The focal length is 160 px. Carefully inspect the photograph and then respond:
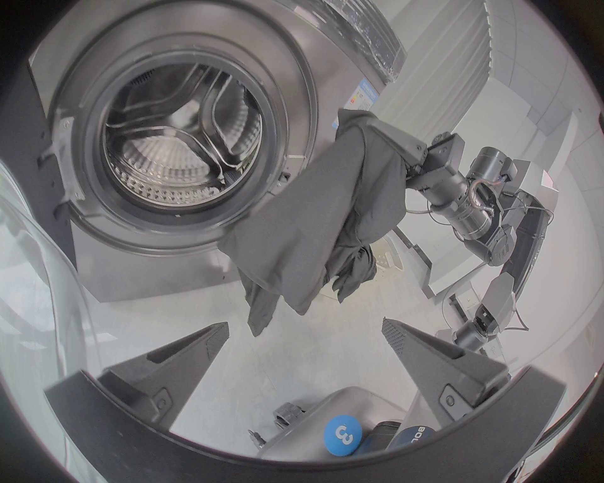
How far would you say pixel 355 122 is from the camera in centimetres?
15.4

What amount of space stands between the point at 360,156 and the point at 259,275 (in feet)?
0.64

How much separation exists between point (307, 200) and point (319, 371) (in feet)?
2.12

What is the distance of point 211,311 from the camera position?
0.49 metres

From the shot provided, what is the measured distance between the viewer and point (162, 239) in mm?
279

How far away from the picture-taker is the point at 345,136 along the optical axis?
0.524 feet

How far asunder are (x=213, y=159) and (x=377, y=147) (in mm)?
522

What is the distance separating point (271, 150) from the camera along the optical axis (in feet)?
0.87

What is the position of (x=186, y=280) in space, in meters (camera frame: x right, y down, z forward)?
(-0.345, 0.119, 0.420)

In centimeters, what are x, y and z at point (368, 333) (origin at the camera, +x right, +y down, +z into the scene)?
(35.4, 48.7, 75.9)

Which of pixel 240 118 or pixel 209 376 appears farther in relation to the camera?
pixel 240 118

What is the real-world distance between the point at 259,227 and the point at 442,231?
8.570 ft

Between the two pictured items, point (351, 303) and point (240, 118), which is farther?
point (351, 303)

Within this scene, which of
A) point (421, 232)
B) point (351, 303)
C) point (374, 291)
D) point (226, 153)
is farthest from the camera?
point (421, 232)

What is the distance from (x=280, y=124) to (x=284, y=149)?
0.05 m

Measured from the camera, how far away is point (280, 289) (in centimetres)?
22.5

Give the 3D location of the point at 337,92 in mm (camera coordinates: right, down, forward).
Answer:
(59, -249, 210)

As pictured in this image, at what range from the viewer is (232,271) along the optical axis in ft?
1.69

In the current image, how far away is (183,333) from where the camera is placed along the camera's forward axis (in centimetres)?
39.6

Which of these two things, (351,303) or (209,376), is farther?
(351,303)

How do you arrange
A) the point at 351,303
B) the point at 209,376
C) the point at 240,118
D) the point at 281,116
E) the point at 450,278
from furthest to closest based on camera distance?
the point at 450,278 > the point at 351,303 > the point at 240,118 > the point at 209,376 > the point at 281,116

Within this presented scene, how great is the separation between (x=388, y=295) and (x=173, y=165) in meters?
1.38

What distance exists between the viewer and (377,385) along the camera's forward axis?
0.57m
